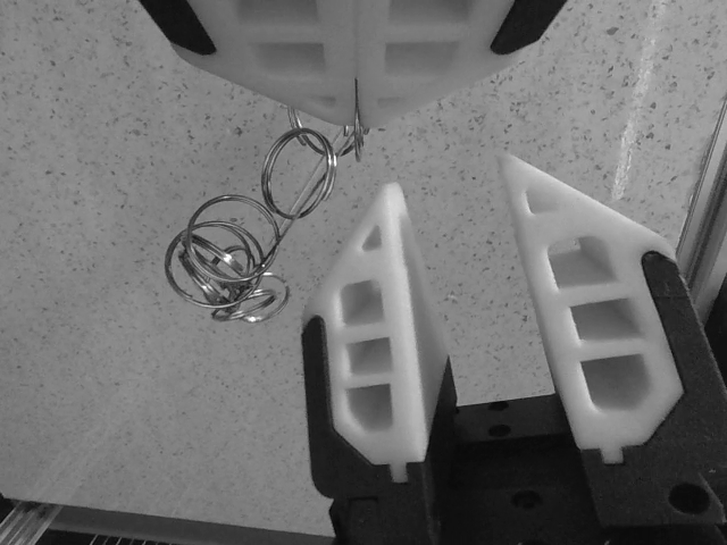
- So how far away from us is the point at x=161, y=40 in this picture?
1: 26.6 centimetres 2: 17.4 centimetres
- 1
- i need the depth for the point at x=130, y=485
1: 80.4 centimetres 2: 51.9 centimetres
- 2
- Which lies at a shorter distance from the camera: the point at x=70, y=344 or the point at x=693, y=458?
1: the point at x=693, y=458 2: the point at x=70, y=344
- 1
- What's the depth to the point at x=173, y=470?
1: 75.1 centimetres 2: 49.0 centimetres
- 2
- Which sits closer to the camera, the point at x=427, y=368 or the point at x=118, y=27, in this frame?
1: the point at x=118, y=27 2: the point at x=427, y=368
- 2
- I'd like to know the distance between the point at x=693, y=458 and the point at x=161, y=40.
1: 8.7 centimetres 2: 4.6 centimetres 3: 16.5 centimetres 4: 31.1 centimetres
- 4
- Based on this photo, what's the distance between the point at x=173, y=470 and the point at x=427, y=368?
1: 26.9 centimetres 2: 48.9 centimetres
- 2
